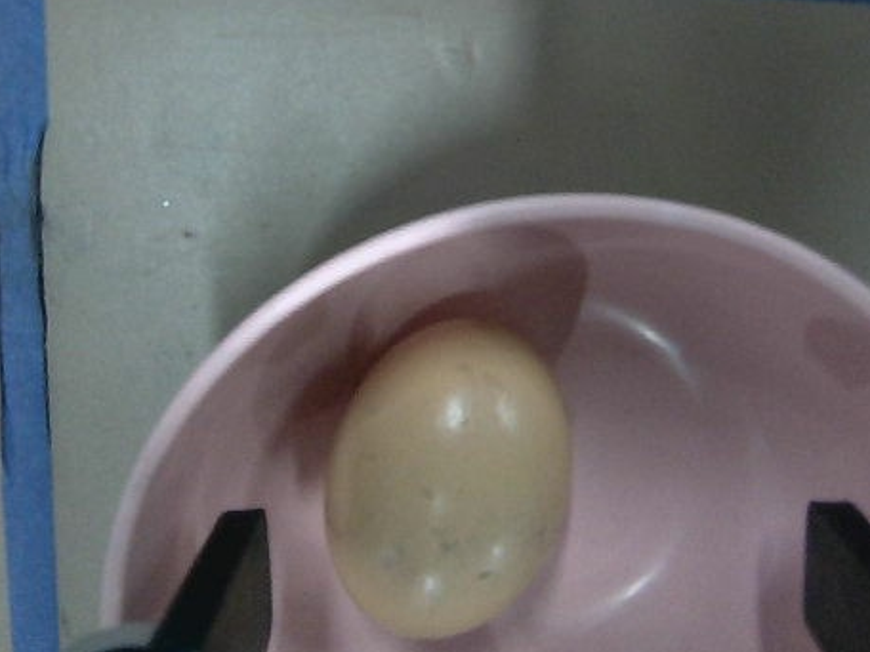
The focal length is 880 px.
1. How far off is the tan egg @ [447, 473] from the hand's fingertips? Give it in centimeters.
Looks like 2.6 centimetres.
